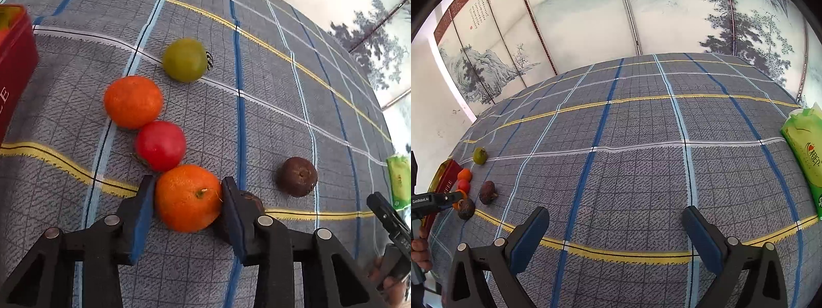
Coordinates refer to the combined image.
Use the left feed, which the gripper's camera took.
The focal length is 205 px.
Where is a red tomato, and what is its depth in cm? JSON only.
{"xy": [160, 145], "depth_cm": 11.4}
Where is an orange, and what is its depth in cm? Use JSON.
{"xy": [188, 197], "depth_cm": 10.1}
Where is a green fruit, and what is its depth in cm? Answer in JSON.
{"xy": [184, 65], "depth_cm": 14.9}
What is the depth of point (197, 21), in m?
0.221
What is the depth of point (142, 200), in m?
0.088
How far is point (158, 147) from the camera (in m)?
0.114
